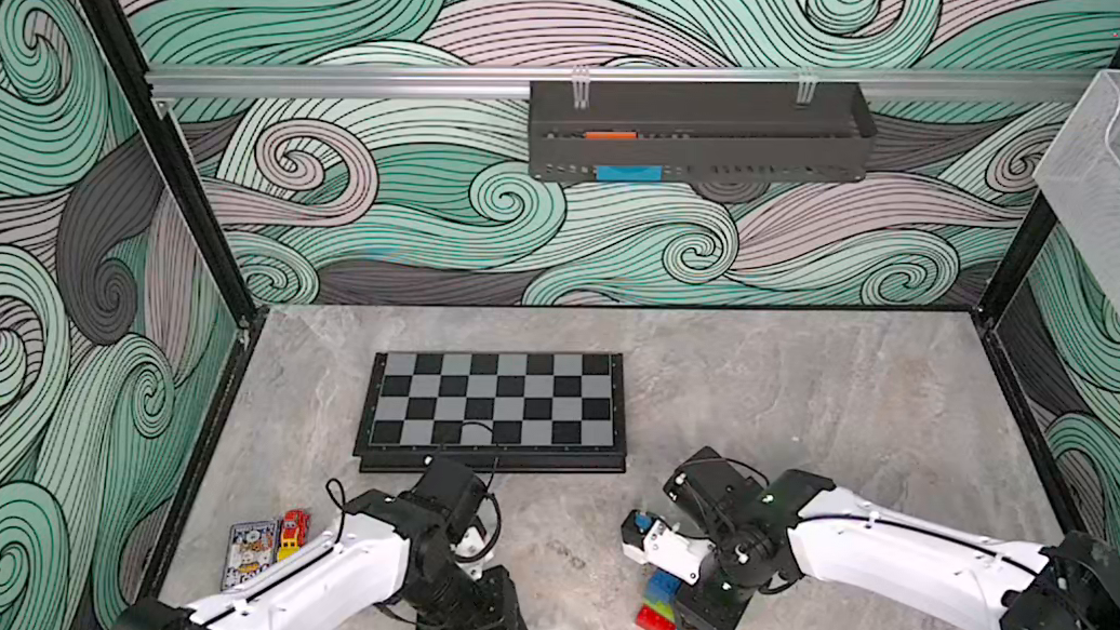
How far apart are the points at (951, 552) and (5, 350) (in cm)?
85.6
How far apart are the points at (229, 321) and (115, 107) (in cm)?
38.2
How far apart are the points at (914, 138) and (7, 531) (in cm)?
114.6
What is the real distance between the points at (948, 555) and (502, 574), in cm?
42.3
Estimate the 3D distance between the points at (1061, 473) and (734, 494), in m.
0.66
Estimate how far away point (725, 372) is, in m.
1.16
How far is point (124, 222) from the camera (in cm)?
97.0
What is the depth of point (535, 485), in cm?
103.1
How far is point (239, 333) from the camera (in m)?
1.26
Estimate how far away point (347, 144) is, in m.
1.06
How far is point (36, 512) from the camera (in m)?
0.81
